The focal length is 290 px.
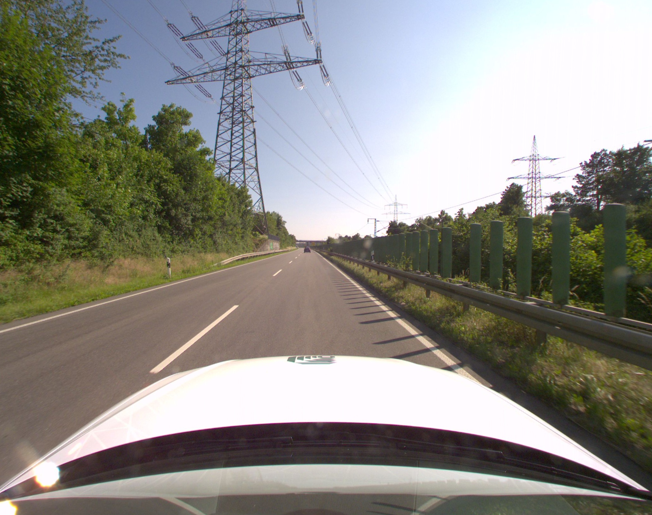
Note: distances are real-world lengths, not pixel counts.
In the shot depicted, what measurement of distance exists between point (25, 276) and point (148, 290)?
3.76m

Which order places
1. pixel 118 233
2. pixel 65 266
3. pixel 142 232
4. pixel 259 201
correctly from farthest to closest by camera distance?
1. pixel 259 201
2. pixel 142 232
3. pixel 118 233
4. pixel 65 266

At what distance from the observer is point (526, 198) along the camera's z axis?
2290 inches

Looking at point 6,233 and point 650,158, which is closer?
point 6,233

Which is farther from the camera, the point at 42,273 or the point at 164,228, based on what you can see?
the point at 164,228

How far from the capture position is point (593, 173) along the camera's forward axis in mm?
47227

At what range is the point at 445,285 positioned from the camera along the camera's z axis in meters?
6.45

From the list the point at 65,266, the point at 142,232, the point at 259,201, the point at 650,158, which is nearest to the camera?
the point at 65,266

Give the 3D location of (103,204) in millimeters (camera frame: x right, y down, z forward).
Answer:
(-11103, -2621, 13735)

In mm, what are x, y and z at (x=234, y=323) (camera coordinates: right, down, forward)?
(-1910, 1338, 5941)

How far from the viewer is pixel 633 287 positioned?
5373 mm

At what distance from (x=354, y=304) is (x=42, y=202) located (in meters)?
11.9

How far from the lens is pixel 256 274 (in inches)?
640

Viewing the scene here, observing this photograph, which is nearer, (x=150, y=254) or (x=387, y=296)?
(x=387, y=296)

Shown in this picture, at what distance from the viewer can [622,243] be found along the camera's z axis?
11.2 feet

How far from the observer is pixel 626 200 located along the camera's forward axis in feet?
130

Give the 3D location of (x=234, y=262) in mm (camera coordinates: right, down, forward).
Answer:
(-7877, 451, 24272)

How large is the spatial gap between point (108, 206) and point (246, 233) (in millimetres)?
29763

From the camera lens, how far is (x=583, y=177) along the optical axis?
48212 millimetres

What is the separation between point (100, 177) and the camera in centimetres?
1447

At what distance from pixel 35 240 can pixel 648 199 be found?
181 feet

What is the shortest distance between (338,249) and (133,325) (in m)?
29.1

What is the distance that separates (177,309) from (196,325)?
178 centimetres
